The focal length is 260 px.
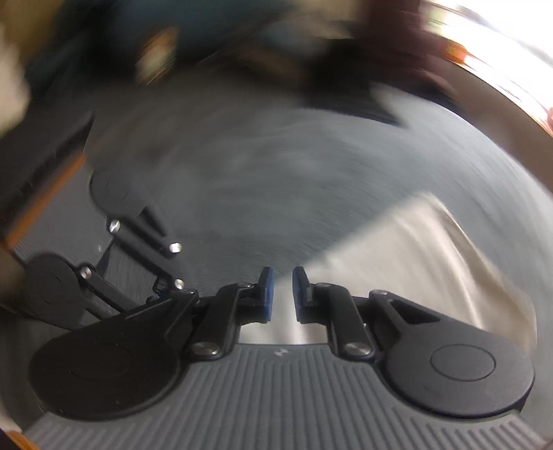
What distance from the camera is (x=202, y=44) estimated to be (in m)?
0.605

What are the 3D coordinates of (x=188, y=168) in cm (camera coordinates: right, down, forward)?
(-13.8, -7.3, 35.3)

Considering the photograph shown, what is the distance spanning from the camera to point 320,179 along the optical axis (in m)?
0.385

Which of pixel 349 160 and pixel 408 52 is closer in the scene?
pixel 349 160

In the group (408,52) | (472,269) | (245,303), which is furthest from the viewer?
(408,52)

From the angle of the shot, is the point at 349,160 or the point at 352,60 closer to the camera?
the point at 349,160

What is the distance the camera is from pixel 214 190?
0.336 metres

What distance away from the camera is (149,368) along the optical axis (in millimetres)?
47

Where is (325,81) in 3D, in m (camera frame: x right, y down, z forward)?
(0.094, -0.315, 0.534)

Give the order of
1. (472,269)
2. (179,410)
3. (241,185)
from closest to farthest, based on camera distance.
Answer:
(179,410)
(472,269)
(241,185)

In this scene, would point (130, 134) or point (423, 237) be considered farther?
point (130, 134)

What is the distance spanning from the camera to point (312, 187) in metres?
0.372

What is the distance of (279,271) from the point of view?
0.282 metres

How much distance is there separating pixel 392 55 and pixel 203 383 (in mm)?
1007

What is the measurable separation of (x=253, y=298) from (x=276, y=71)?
0.583 meters

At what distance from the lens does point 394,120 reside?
547 millimetres

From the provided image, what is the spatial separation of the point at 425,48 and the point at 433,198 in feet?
2.175

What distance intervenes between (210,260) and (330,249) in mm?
140

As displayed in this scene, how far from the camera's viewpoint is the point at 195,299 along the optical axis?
8.3 cm

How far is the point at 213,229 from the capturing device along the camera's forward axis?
11.71 inches

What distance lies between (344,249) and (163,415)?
28.5 centimetres

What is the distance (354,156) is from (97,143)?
0.471 meters

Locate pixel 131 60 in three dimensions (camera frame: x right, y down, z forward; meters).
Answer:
(-0.438, -0.452, 0.547)
